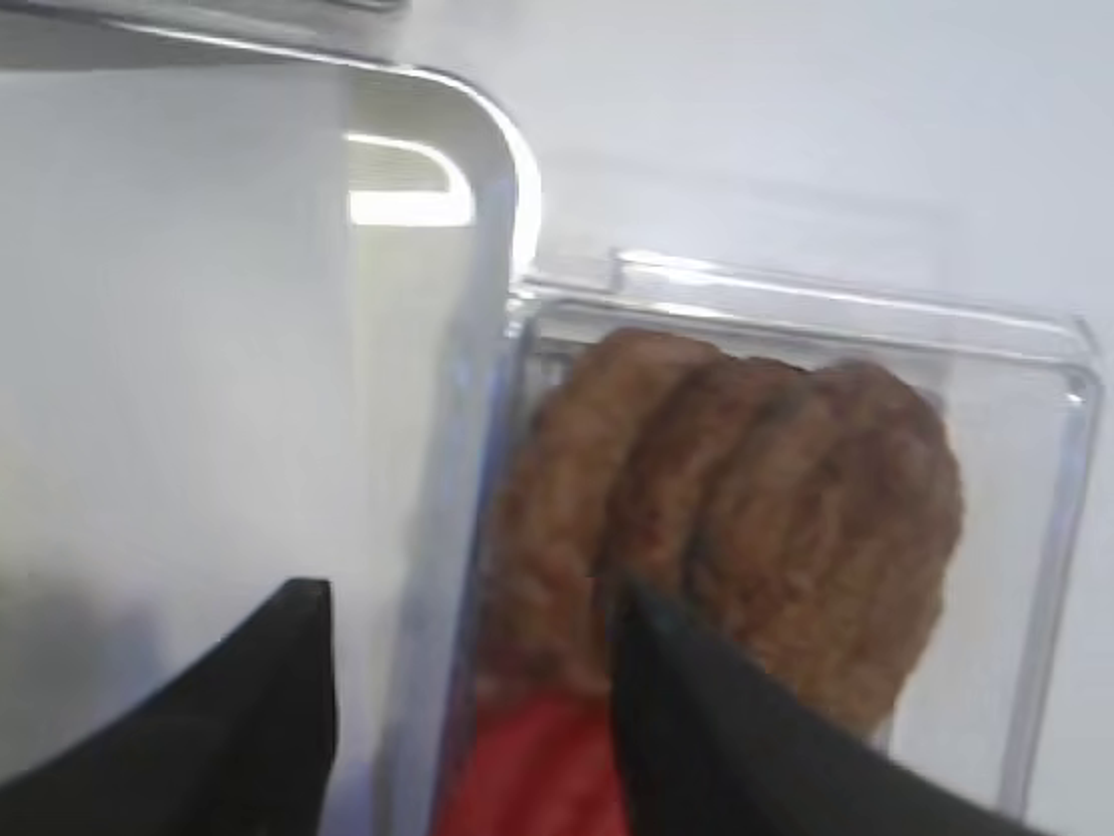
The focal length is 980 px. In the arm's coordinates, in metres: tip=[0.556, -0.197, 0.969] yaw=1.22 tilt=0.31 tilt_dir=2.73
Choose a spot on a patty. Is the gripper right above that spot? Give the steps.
Patty: at (553, 496)
Where the gripper would land: (469, 572)
Offset right in the image ≈ 0.017 m
Offset up in the image ≈ 0.018 m
Image right, in the arm's axes = (cos(yaw), sin(yaw)) = (cos(1.22), sin(1.22)) = (0.344, 0.939)
Image up, in the arm's axes = (-sin(yaw), cos(yaw)) = (-0.939, 0.344)
Move = offset right × image right + offset up × image up = 0.017 × (0.344, 0.939) + 0.018 × (-0.939, 0.344) = (-0.011, 0.022) m
Goal = tip + move = (0.556, -0.197) + (-0.011, 0.022) = (0.545, -0.175) m
Length of the move = √((-0.011)² + 0.022²) = 0.025 m
Lined up (within 0.02 m)? 0.025 ≥ 0.02, so no
